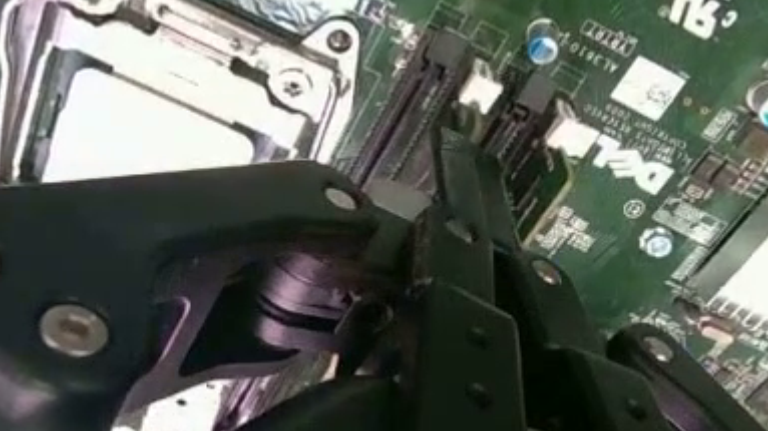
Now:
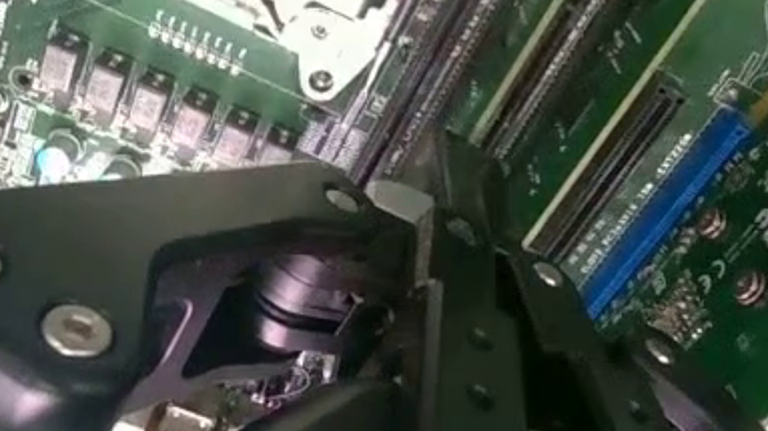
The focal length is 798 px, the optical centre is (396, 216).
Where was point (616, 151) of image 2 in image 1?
hidden
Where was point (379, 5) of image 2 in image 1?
hidden
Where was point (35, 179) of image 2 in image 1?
out of view
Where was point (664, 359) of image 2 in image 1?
on the gripper
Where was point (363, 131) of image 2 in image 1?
hidden
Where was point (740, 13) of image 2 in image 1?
hidden
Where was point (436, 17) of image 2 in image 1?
hidden
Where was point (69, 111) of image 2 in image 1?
hidden
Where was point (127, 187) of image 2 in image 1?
on the gripper
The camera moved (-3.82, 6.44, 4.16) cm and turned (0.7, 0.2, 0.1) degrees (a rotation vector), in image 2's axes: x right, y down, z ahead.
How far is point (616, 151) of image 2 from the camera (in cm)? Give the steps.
Match in image 1: hidden, so can't triangulate
Estimated depth ≈ 18.3 cm
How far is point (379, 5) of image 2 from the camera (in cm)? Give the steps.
Match in image 1: hidden, so can't triangulate
Estimated depth ≈ 16.8 cm
